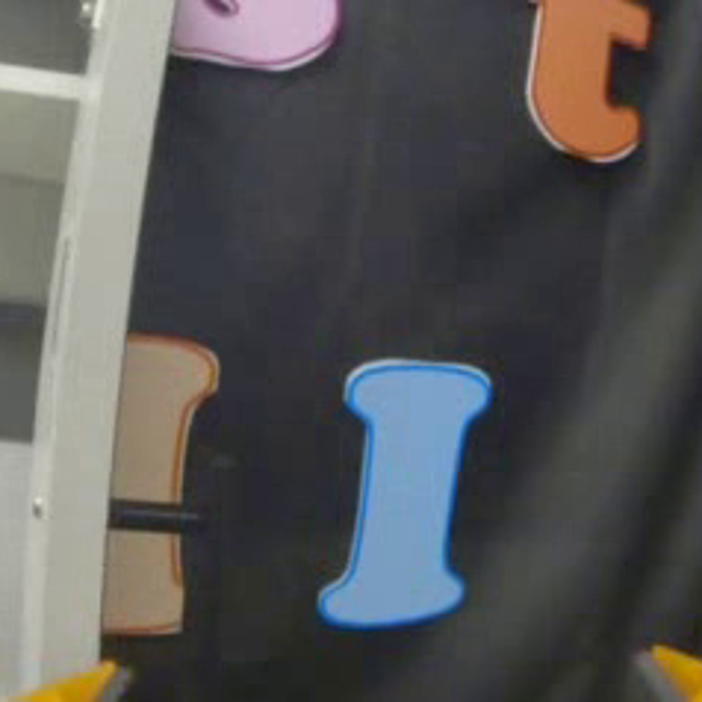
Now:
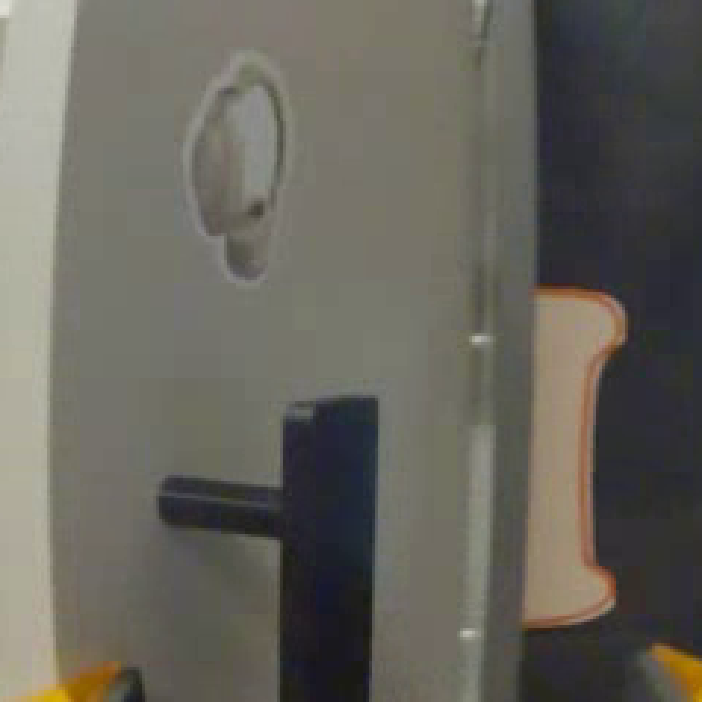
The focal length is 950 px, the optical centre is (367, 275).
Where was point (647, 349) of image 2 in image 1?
[235, 398]
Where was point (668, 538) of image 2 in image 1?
[248, 564]
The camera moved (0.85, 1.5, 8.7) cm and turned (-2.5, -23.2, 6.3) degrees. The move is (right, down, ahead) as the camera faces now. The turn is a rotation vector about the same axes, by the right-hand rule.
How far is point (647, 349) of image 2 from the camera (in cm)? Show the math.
Match in image 1: (235, 398)
Lens distortion: too large to triangulate
Depth ~ 69.3 cm
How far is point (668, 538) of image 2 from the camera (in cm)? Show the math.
Match in image 1: (248, 564)
Lens distortion: too large to triangulate
Depth ~ 68.4 cm
